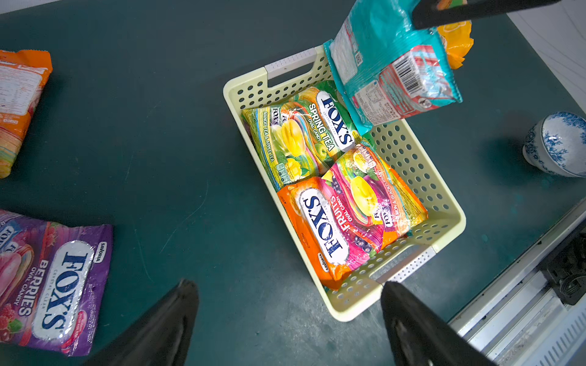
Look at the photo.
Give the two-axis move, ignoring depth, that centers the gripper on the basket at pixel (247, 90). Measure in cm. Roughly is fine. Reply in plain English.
Slide 6cm left and 6cm up.
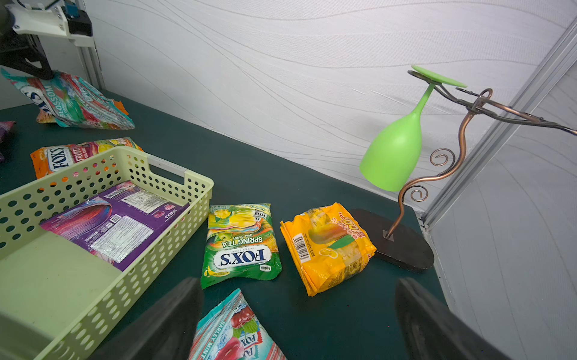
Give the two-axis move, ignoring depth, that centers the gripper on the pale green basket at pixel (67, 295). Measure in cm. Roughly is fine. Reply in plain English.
Slide 30cm left and 16cm down.
